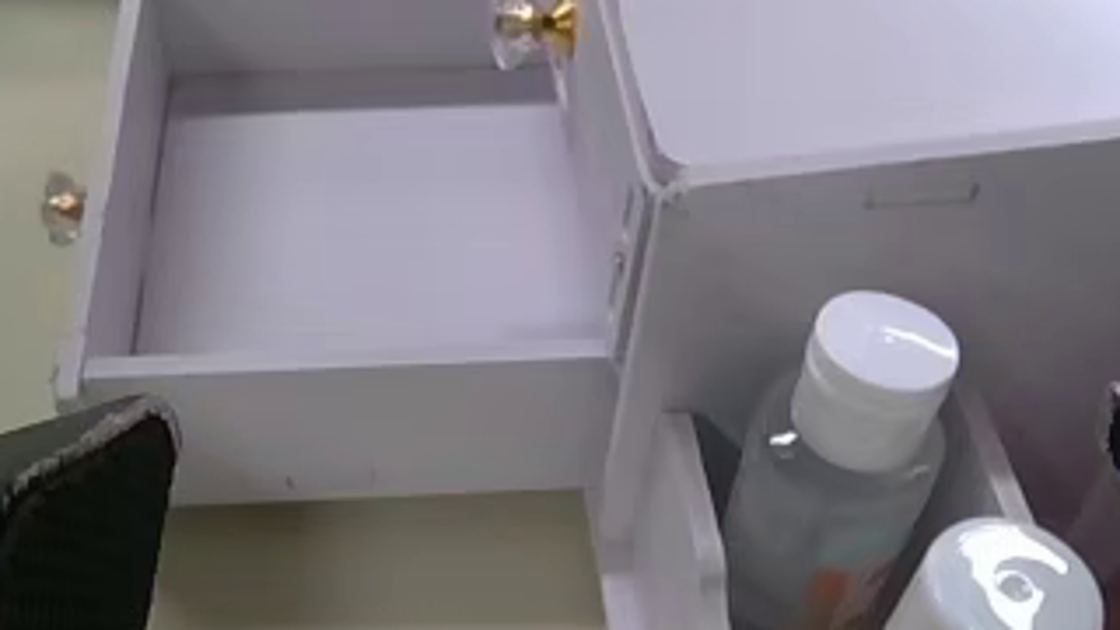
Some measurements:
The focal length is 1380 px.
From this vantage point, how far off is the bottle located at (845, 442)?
About 216 millimeters.
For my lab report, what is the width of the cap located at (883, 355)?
About 21 millimeters.
